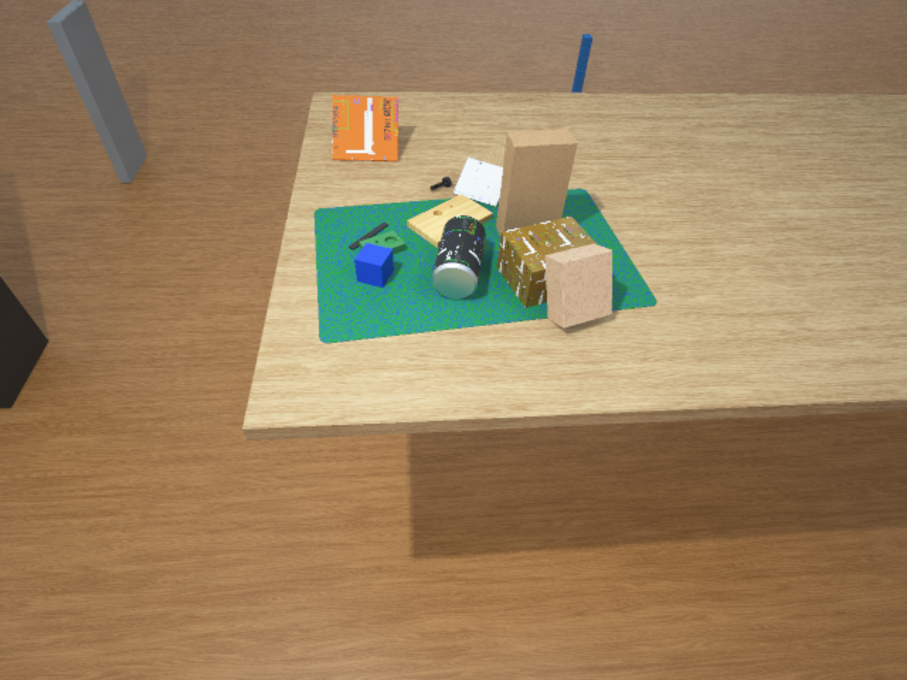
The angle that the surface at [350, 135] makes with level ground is 45°.
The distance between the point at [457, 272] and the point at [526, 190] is 18.3 centimetres.
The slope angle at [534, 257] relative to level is 0°.
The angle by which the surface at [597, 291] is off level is 66°.
